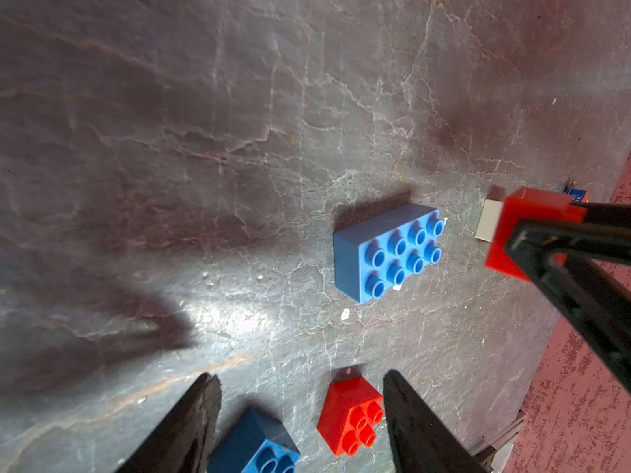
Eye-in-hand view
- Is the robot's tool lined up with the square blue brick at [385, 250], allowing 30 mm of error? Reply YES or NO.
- NO
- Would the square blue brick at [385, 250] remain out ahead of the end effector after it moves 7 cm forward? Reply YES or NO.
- NO
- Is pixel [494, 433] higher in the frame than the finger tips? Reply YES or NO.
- NO
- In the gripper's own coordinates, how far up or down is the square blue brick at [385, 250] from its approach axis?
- up 22 mm
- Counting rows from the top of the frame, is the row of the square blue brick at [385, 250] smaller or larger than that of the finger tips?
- smaller
